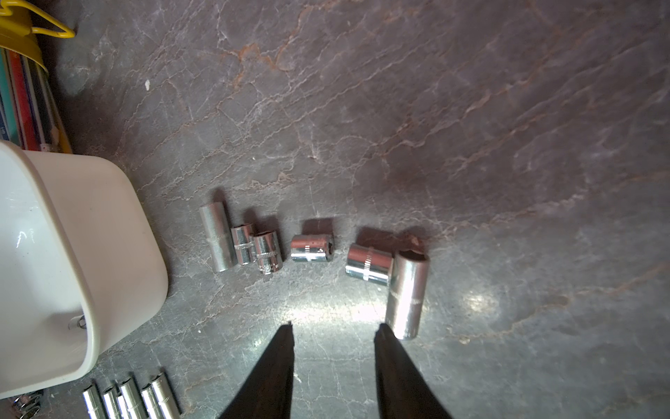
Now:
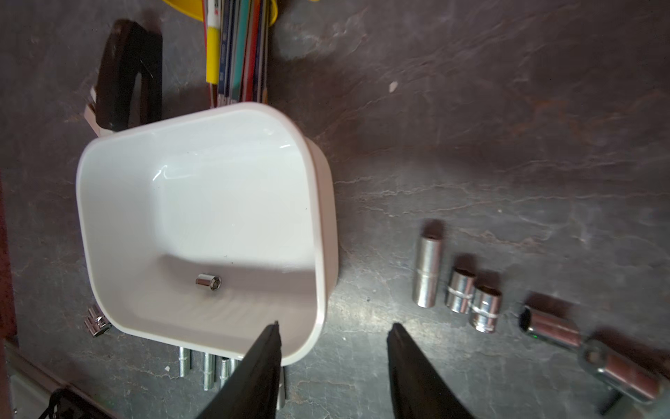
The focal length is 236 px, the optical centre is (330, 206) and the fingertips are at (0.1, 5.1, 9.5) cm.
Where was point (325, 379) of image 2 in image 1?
[201, 378]
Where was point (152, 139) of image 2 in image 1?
out of view
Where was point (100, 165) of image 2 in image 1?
out of view
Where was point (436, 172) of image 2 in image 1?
[201, 145]
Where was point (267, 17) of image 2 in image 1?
[32, 66]
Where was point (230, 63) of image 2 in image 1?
[5, 115]
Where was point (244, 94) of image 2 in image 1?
[24, 138]
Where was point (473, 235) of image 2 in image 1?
[245, 189]
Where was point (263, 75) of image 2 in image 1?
[45, 116]
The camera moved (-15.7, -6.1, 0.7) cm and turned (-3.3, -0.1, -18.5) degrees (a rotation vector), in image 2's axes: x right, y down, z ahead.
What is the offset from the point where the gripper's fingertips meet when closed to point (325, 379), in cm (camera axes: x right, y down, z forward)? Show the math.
Match in image 1: (201, 378)
Lens distortion: small
With the camera's turn undone = (201, 378) rotated by (3.3, 0.1, 18.5) degrees = (162, 311)
Shift in x = 162 - 325 = -163 px
Pixels from centre = 162 - 330 = -168 px
Depth = (focal length * move right - pixels from centre * move ahead) / shift = (236 * (-15.7) - (-168) * 0.7) / (-163) = (-3705.2 - (-117.6)) / (-163) = -3587.6 / (-163) = 22.0 cm
Right of the camera ~ -0.5 cm
Down from the camera ~ 15.0 cm
Offset = (right, down, depth) - fingertips = (-0.5, 15.0, 22.0) - (0.1, 5.1, 9.5) = (-0.6, 9.9, 12.5) cm
Between the fingers? no
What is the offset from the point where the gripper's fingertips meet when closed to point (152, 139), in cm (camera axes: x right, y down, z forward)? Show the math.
Match in image 1: out of view, so can't triangulate
Depth by eye ~ 19.7 cm
Right of the camera ~ -14.9 cm
Down from the camera ~ -5.2 cm
Offset = (right, down, depth) - fingertips = (-14.9, -5.2, 19.7) - (0.1, 5.1, 9.5) = (-15.0, -10.3, 10.2) cm
Between the fingers? no
